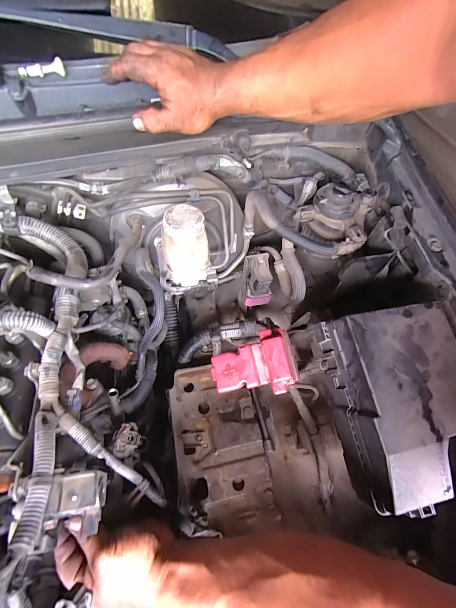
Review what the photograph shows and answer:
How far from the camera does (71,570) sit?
28.5 cm

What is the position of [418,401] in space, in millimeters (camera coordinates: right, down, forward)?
(211, 108, 307)

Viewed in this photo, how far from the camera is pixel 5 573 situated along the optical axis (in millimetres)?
212

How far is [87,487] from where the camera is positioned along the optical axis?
0.954 feet

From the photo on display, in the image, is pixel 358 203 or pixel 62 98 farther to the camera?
pixel 358 203

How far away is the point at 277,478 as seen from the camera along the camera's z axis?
1.575 feet

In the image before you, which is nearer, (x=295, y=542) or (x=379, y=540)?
(x=295, y=542)

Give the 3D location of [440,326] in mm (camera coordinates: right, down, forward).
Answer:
(261, 27, 340)

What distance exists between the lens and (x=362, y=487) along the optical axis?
1.066 feet

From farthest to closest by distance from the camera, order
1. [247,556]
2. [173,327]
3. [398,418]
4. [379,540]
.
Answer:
[173,327] > [379,540] > [398,418] > [247,556]

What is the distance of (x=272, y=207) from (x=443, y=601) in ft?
1.931

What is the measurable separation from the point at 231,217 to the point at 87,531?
1.533ft

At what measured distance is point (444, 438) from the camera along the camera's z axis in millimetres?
299

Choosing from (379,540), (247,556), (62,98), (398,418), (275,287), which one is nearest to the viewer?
(247,556)

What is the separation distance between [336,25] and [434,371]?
0.365 meters

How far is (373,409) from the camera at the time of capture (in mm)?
307

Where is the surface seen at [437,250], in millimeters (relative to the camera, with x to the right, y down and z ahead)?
(283, -72, 375)

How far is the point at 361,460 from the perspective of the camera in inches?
12.70

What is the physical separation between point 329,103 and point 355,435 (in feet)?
1.215

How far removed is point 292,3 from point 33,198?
0.494 m

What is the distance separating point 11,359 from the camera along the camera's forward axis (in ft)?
1.150

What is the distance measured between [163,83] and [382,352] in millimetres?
399

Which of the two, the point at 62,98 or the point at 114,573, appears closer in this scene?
the point at 114,573
